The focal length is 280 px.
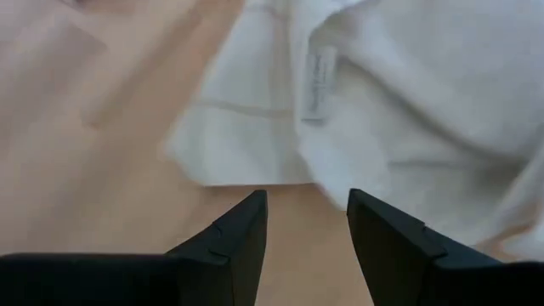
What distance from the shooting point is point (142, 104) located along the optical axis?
7.88 inches

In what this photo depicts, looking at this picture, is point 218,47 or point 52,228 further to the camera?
point 218,47

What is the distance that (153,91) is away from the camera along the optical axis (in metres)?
0.203

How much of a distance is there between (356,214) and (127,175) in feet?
0.515

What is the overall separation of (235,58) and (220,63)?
0.012 meters

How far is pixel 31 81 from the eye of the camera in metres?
0.203

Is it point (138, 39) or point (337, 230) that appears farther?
point (138, 39)

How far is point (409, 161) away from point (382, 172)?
21mm

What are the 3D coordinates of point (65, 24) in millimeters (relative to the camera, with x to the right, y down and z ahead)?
(-167, -105, 217)

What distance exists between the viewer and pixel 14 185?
0.182 metres

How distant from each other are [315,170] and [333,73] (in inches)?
2.94

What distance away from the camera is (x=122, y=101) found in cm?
20.0

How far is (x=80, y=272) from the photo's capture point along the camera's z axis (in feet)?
0.119

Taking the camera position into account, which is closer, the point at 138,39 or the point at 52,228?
the point at 52,228

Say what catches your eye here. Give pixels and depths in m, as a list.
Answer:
- small sewn label (316, 85): 0.199 m

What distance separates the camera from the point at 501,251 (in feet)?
0.567

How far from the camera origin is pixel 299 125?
0.191 meters

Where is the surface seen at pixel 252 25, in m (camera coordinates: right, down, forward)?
(-0.017, -0.104, 0.219)
